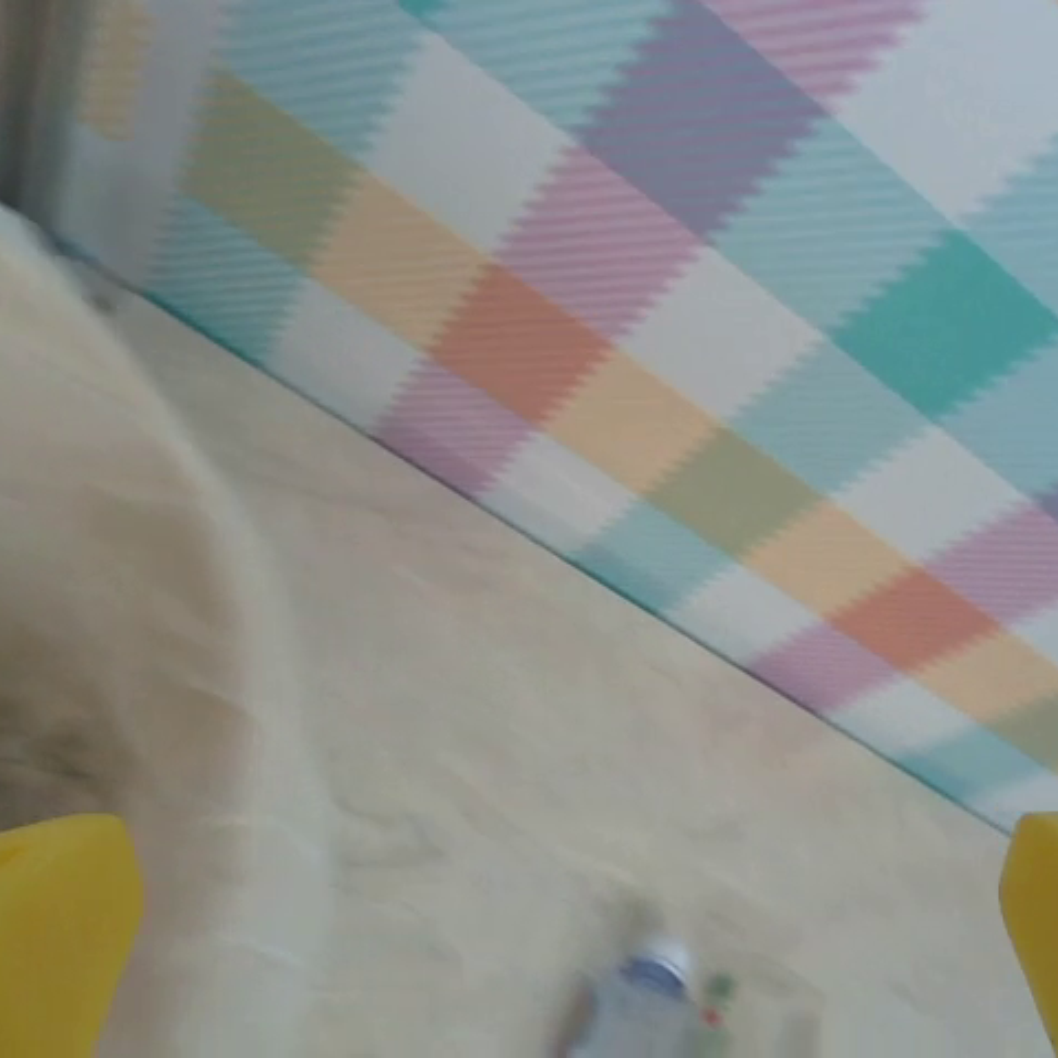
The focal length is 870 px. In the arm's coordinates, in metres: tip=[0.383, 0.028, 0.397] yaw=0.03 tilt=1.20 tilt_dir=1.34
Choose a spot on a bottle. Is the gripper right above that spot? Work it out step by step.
Bottle: pixel (642, 1008)
Where the gripper would land: (308, 982)
Offset right in the picture ≈ 0.270 m
Offset up in the picture ≈ 0.052 m (measured parallel to the ground, though from here the point appears below the landing spot)
Picture right, in the arm's axes = (cos(yaw), sin(yaw)) = (cos(0.03), sin(0.03)) = (1.000, 0.030)
Picture up, in the arm's axes = (-sin(yaw), cos(yaw)) = (-0.030, 1.000)
Move = offset right × picture right + offset up × picture up = 0.270 × (1.000, 0.030) + 0.052 × (-0.030, 1.000) = (0.268, 0.060) m
Target = tip + move = (0.383, 0.028) + (0.268, 0.060) = (0.651, 0.088) m
Distance to move = √(0.268² + 0.060²) = 0.275 m
Lined up (within 0.02 m)? 0.275 ≥ 0.02, so no
